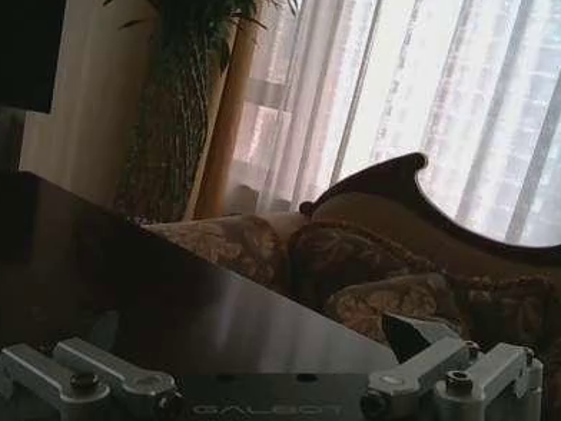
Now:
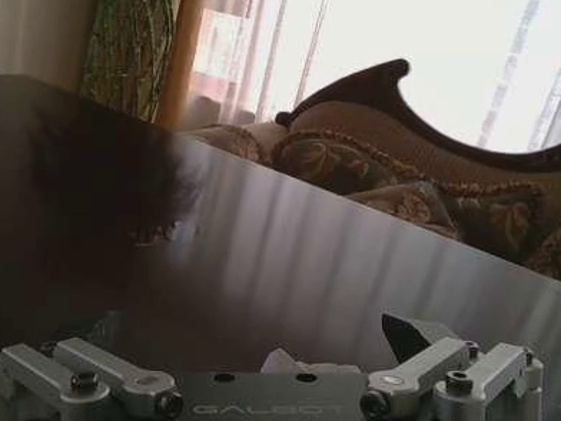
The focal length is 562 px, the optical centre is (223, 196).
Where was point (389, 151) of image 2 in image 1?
[405, 242]
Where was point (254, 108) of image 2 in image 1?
[289, 196]
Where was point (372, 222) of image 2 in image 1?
[277, 309]
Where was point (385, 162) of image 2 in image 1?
[398, 253]
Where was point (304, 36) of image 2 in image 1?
[336, 129]
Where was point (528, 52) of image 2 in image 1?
[556, 145]
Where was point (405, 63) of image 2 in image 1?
[422, 157]
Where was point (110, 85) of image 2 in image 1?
[147, 174]
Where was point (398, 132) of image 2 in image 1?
[414, 224]
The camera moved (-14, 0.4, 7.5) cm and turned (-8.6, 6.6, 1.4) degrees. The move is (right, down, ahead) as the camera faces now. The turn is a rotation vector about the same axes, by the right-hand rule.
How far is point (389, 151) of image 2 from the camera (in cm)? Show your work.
Match in image 1: (405, 242)
Lens distortion: small
Corrected for the turn = (405, 242) rotated by (8.6, -6.6, -1.4) degrees = (336, 154)
Shift in x = 336 - 389 = -53 px
Pixels from centre = 336 - 223 = 113 px
Depth = (focal length * move right - pixels from centre * move ahead) / shift = (562 * (-14) - 113 * 7.5) / (-53) = (-7868 - 847.5) / (-53) = -8715.5 / (-53) = 164.4 cm
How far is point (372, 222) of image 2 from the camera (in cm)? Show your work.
Match in image 1: (277, 309)
Lens distortion: small
Corrected for the turn = (277, 309) rotated by (8.6, -6.6, -1.4) degrees = (213, 222)
Shift in x = 213 - 372 = -159 px
Pixels from centre = 213 - 223 = -10 px
Depth = (focal length * move right - pixels from centre * move ahead) / shift = (562 * (-14) - (-10) * 7.5) / (-159) = (-7868 - (-75)) / (-159) = -7793 / (-159) = 49.0 cm
